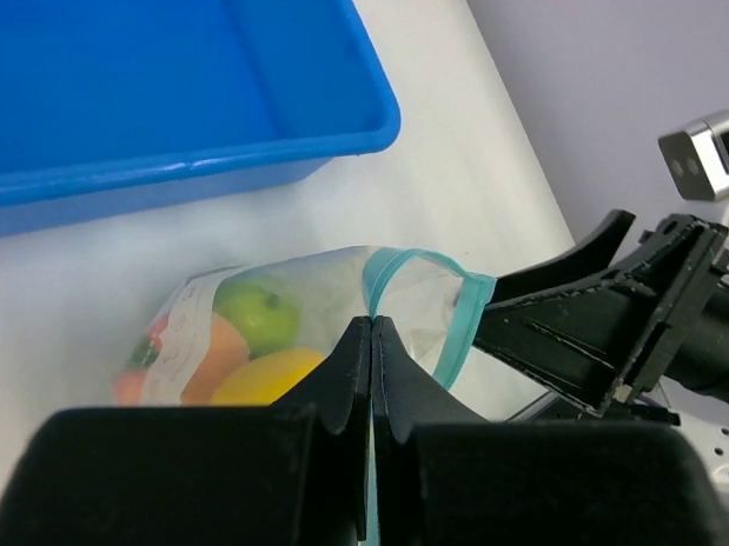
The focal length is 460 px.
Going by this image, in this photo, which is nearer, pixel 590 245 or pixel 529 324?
pixel 529 324

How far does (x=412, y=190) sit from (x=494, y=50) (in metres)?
0.39

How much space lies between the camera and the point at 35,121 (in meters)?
0.35

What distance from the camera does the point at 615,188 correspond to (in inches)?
26.71

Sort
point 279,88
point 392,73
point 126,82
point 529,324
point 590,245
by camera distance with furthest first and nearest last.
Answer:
point 392,73 → point 279,88 → point 126,82 → point 590,245 → point 529,324

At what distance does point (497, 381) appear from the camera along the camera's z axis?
1.736 feet

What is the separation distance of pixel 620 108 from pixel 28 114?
0.70 metres

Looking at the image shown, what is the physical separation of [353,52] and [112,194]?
0.756 ft

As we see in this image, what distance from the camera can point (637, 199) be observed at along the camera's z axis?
2.158 feet

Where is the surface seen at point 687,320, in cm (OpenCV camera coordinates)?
(14.6, 2.2, 20.5)

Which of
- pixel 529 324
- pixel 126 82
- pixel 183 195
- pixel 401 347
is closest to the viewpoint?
pixel 401 347

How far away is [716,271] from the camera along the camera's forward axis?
204mm

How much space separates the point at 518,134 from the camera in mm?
714

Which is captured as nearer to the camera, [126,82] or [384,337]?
[384,337]

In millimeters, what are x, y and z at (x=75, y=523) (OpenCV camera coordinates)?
(-19, 16, 30)

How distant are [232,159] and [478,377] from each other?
0.36 metres

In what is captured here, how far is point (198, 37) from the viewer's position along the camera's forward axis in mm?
454

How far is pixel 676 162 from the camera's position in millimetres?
240

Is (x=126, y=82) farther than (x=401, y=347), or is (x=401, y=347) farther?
(x=126, y=82)

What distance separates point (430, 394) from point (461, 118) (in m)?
0.62

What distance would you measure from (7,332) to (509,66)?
765mm

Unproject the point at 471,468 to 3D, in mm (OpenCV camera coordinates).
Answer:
(7, 14, 32)

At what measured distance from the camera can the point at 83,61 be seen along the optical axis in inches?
15.23
